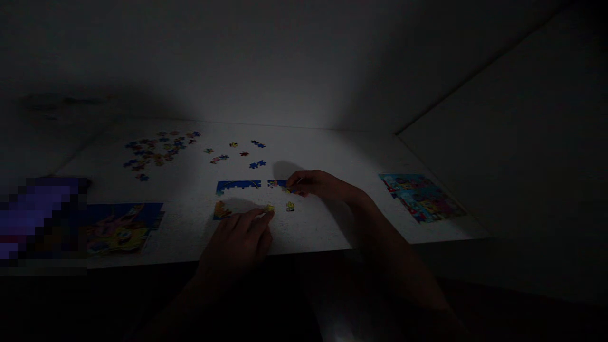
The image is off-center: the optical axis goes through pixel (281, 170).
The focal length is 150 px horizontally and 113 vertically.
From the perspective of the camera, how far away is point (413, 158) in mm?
465

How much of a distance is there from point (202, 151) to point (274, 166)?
18.7 cm

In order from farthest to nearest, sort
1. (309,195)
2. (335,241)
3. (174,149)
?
(174,149) > (309,195) > (335,241)

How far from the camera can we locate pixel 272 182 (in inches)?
13.38

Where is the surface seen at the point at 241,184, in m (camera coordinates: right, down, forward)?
(-0.088, 0.041, 0.327)

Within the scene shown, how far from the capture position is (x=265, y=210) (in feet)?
0.938

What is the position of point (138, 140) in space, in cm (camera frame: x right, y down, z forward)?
(-35.1, -9.9, 36.4)

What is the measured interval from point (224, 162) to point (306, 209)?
9.26 inches

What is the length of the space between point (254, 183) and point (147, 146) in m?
0.286

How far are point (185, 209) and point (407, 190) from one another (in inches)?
20.28

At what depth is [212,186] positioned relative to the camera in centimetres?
31.4

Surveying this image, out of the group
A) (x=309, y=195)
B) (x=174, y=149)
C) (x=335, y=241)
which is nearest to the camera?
(x=335, y=241)

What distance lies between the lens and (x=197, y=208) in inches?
11.00

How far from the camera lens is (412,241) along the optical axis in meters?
0.278

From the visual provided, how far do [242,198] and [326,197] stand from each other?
0.553 feet

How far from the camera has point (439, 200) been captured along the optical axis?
373 millimetres

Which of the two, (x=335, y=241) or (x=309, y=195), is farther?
(x=309, y=195)

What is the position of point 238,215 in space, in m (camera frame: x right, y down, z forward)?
(-0.070, 0.097, 0.242)

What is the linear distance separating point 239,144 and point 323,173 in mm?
252

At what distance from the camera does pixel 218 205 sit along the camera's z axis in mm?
289

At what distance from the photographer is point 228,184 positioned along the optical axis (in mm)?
322

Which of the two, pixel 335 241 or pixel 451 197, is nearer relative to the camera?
pixel 335 241
